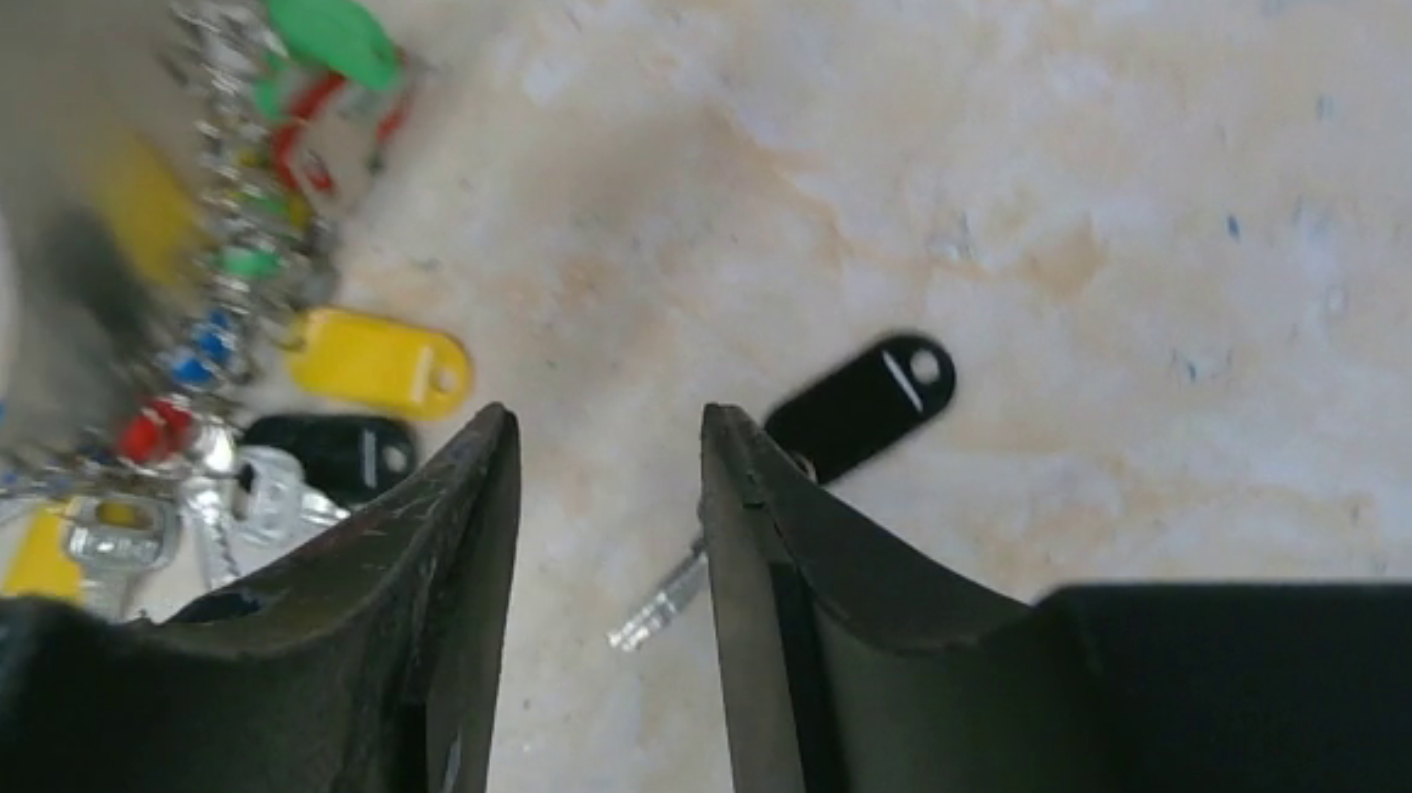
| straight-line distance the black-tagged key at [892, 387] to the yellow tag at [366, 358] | 13 cm |
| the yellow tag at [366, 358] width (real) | 2 cm |
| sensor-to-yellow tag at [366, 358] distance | 24 cm |
